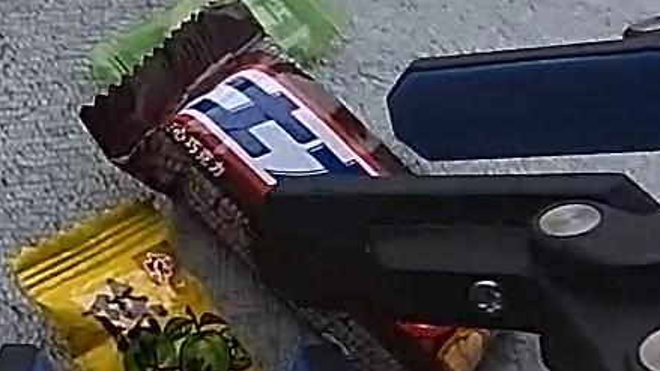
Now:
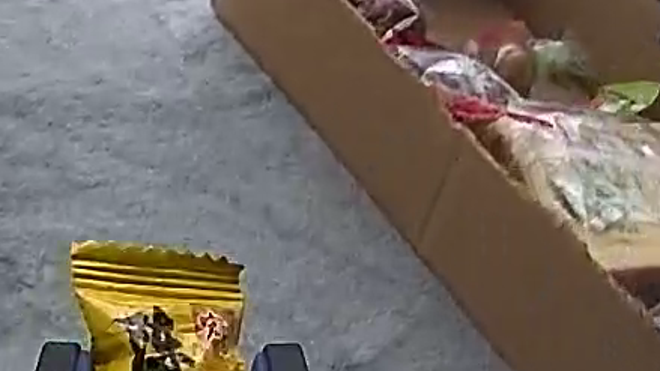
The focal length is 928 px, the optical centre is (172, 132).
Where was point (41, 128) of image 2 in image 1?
out of view
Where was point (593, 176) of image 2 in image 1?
out of view
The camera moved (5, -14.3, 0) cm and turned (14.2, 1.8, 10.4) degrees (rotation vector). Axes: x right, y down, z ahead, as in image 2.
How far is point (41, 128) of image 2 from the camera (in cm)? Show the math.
In image 1: out of view, so can't triangulate
Depth ≈ 34.5 cm
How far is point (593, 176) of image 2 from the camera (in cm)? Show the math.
In image 1: out of view, so can't triangulate
Depth ≈ 31.6 cm
